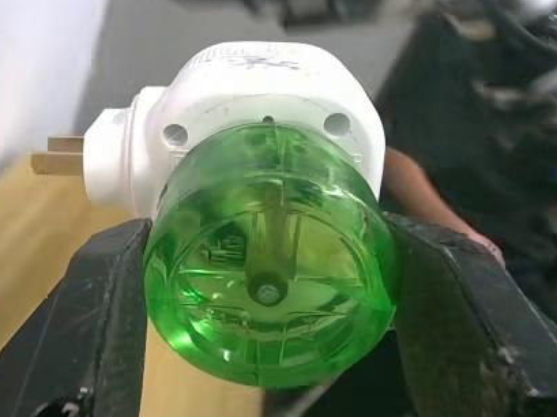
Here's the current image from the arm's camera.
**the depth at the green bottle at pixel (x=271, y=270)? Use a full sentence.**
From where the picture was taken, the green bottle at pixel (x=271, y=270) is about 8.7 centimeters away.

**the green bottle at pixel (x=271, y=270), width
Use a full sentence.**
For the green bottle at pixel (x=271, y=270), the width is 4.0 centimeters.

